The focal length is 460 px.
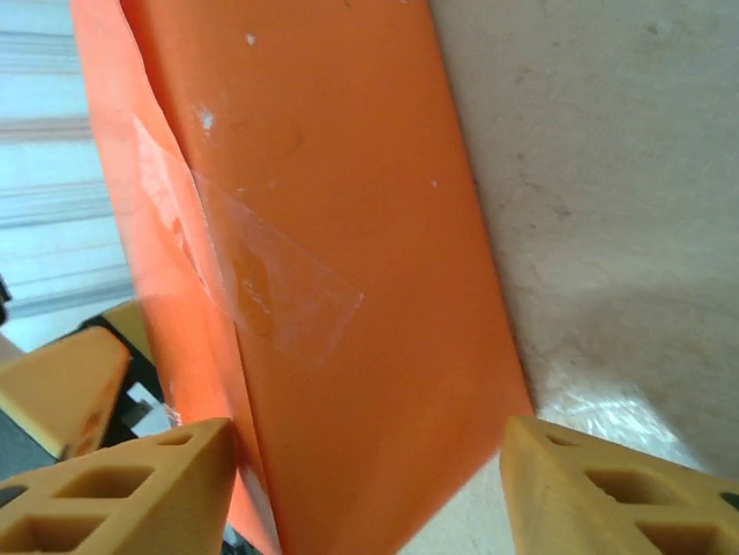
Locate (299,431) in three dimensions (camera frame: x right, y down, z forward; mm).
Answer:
(-12, 29, 83)

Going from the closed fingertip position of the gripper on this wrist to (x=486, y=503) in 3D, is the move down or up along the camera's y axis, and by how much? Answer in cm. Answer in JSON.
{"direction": "down", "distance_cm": 3.7}

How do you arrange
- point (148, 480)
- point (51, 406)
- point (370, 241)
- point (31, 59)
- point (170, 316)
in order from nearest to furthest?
1. point (148, 480)
2. point (370, 241)
3. point (170, 316)
4. point (51, 406)
5. point (31, 59)

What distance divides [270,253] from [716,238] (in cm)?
7.6

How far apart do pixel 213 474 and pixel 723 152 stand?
10.3cm

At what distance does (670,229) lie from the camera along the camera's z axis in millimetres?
81

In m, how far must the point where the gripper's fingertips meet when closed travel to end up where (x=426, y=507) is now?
0.020

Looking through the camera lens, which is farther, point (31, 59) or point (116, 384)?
point (31, 59)

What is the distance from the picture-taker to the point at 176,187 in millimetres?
84

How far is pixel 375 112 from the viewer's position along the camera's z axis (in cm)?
9.5

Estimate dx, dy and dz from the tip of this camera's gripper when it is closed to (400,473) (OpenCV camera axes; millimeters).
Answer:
(6, 7, -1)

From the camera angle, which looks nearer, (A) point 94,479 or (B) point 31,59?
(A) point 94,479

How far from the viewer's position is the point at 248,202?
0.081 meters

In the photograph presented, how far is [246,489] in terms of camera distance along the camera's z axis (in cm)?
9.3

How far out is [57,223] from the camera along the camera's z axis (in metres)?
0.603

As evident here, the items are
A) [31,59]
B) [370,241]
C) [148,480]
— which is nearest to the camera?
[148,480]

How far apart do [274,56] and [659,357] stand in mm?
93

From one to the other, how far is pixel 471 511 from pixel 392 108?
0.127 metres

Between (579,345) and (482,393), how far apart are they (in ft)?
0.080

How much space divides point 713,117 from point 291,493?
95 mm

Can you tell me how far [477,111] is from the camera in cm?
11.2

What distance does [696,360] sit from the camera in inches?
3.22

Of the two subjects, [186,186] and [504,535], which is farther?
[504,535]

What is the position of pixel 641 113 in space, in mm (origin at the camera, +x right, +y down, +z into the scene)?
(49, -29, 81)

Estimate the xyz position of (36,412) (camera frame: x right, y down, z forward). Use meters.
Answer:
(-0.108, 0.045, 0.148)

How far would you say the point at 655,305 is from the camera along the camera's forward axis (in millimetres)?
86

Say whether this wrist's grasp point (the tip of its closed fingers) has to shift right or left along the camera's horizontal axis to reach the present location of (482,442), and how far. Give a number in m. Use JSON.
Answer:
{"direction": "right", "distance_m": 0.026}
